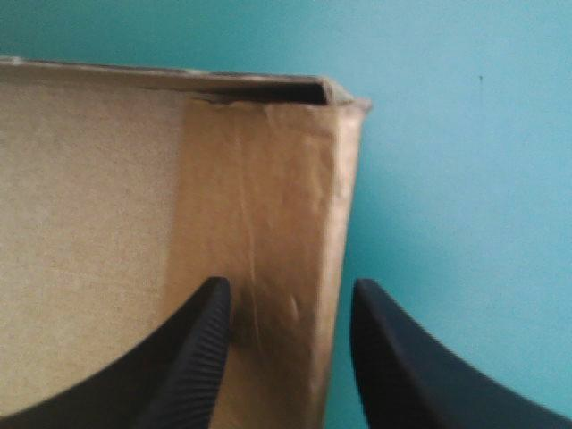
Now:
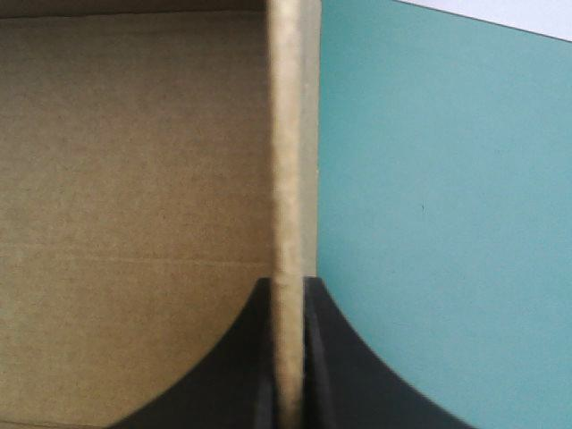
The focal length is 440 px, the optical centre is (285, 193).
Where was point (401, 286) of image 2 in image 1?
[418, 235]
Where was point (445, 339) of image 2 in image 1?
[497, 324]
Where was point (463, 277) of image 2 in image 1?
[535, 212]
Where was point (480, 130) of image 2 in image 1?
out of view
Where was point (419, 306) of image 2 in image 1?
[451, 268]
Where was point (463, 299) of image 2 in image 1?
[533, 253]
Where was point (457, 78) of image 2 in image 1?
out of view
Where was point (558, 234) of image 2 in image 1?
out of view
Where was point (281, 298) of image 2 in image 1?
moved
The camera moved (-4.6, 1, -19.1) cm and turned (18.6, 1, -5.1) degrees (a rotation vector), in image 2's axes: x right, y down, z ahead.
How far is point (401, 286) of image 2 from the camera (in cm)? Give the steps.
In image 1: (418, 235)
Lens distortion: small
With the camera's turn undone = (418, 235) rotated by (-18.6, -1, 5.1) degrees = (410, 402)
Disparity in y = 402 − 286 = 116 px
Pixels from centre = 402 − 193 = 209 px
Depth = (focal length × move down − pixels from centre × move ahead) ÷ disparity = (440 × 1 − 209 × (-19.1)) ÷ 116 = (440 − (-3991.9)) ÷ 116 = 4431.9 ÷ 116 = 38.2 cm
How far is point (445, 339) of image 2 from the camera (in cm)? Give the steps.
In image 1: (497, 324)
Lens distortion: small
With the camera's turn undone = (497, 324) rotated by (-18.6, -1, 5.1) degrees = (503, 524)
Disparity in y = 524 − 339 = 185 px
Pixels from centre = 524 − 193 = 331 px
Depth = (focal length × move down − pixels from centre × move ahead) ÷ disparity = (440 × 1 − 331 × (-19.1)) ÷ 185 = (440 − (-6322.1)) ÷ 185 = 6762.1 ÷ 185 = 36.6 cm
